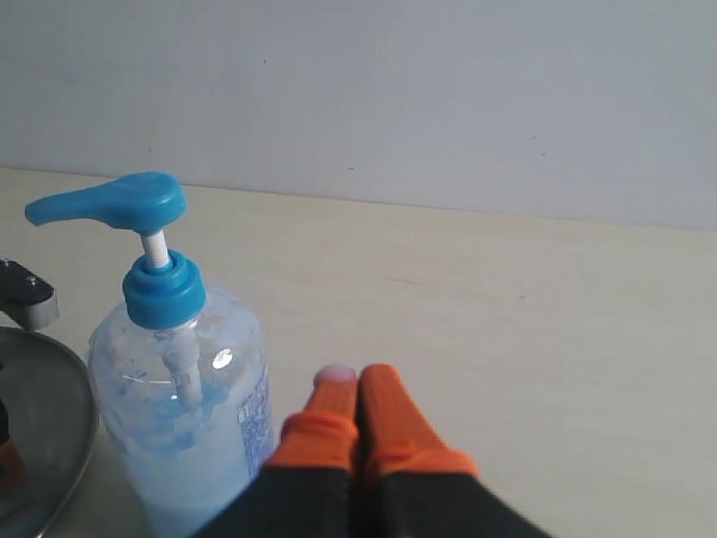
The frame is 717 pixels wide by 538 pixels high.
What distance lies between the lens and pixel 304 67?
62.1 centimetres

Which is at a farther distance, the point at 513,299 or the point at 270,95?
the point at 270,95

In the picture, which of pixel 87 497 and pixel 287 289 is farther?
pixel 287 289

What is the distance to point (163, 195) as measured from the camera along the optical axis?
23.9 centimetres

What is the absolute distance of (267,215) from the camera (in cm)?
69.7

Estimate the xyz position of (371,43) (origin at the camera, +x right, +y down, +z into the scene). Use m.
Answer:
(0.013, -0.229, 0.593)

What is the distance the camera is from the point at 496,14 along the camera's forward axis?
55.5 centimetres

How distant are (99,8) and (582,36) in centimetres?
49.1

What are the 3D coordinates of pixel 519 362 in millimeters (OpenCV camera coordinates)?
(141, 82, 523)

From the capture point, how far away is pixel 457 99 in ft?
2.024

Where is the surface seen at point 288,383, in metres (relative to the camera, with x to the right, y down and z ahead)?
(-0.059, 0.097, 0.503)

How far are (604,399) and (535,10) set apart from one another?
35.4cm

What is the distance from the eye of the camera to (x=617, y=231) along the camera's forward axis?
674 mm

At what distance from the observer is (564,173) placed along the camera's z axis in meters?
0.654

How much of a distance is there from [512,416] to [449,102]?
1.075 feet

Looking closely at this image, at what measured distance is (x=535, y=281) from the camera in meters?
0.606

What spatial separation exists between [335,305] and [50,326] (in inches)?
10.47

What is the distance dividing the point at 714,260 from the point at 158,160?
647 millimetres

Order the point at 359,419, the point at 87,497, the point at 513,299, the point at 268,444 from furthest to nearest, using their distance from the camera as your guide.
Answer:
the point at 513,299 → the point at 87,497 → the point at 268,444 → the point at 359,419

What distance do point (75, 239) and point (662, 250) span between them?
2.114 ft

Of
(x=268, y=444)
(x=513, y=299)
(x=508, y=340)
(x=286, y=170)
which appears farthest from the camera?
(x=286, y=170)

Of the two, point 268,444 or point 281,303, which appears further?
point 281,303

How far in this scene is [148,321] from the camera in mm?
270
